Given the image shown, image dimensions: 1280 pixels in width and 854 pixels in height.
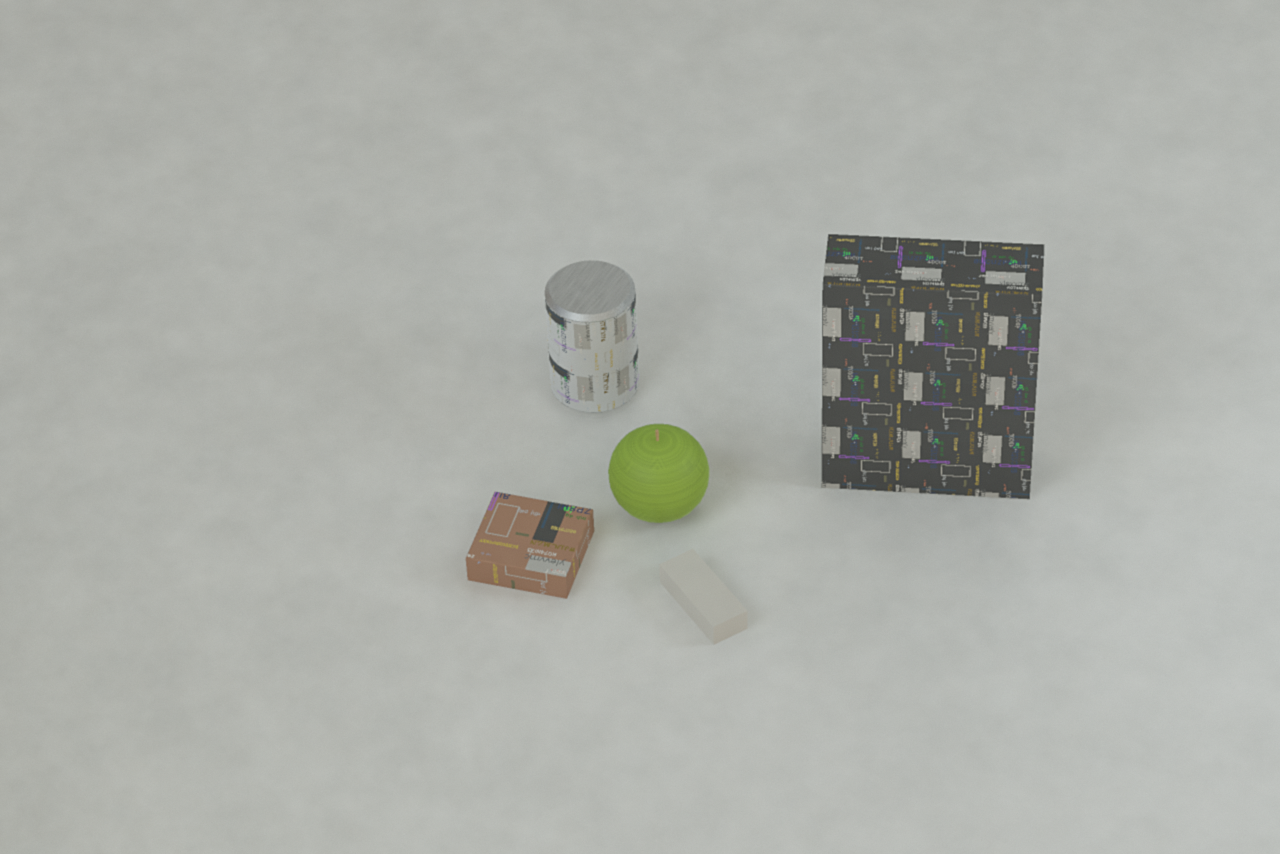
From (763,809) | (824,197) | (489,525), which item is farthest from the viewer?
(824,197)

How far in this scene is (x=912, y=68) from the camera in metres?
3.281

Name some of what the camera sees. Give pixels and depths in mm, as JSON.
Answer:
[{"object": "box", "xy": [530, 545], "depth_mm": 2828}]

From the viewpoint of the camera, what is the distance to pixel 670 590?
2.819 m

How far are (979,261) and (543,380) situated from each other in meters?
0.427

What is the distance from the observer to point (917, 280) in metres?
2.746

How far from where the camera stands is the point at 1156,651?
276.3 cm

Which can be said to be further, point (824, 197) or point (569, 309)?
point (824, 197)

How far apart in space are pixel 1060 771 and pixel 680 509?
0.377 m

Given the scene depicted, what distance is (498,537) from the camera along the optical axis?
2.836 meters

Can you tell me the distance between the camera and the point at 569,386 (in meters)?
2.953

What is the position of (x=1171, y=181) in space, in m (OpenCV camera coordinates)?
(0.466, -0.215, 3.157)

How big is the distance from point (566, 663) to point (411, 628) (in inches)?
5.04

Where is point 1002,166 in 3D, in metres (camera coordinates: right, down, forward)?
(0.320, -0.230, 3.179)

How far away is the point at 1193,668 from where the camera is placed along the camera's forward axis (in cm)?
275.0

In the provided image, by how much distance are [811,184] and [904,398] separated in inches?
15.84

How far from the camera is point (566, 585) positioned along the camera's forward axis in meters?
2.812
